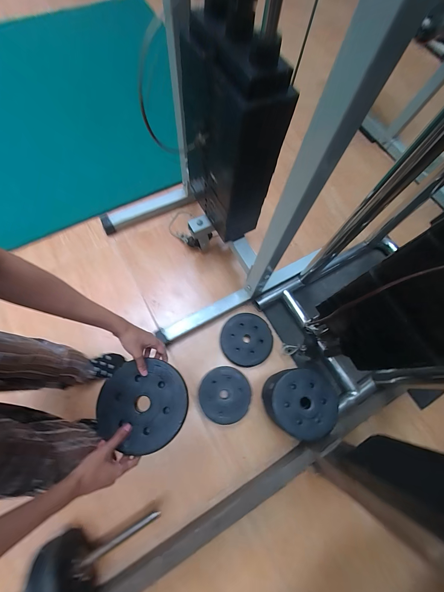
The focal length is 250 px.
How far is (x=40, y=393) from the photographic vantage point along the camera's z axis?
2.428 feet

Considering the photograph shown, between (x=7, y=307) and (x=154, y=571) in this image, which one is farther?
(x=7, y=307)

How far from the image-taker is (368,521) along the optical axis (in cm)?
74.7

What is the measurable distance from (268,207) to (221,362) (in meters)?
0.691

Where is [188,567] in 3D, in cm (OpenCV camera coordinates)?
(-9.9, 79.5, 73.6)

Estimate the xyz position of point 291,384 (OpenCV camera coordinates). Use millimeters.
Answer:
(197, 251, 715)

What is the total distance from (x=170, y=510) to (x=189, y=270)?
0.808 metres

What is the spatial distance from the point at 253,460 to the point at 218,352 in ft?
1.193

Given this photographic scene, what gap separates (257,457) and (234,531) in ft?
0.707

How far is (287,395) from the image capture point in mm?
704

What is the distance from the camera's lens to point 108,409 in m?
0.490

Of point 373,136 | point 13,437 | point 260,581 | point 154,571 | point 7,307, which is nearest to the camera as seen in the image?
point 13,437

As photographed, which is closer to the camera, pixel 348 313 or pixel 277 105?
pixel 277 105

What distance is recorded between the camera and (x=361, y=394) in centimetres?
85.8

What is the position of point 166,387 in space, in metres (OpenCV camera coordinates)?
(-0.111, 0.185, 0.507)

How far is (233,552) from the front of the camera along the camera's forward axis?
0.755 metres

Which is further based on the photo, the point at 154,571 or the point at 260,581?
the point at 260,581

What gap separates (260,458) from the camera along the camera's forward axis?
82.5 centimetres

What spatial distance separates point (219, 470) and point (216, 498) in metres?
0.071

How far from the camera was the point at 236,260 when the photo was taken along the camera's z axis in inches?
40.80

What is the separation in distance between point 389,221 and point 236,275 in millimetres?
581

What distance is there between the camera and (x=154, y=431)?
48.0cm

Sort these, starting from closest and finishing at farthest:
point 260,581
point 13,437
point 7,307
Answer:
1. point 13,437
2. point 260,581
3. point 7,307
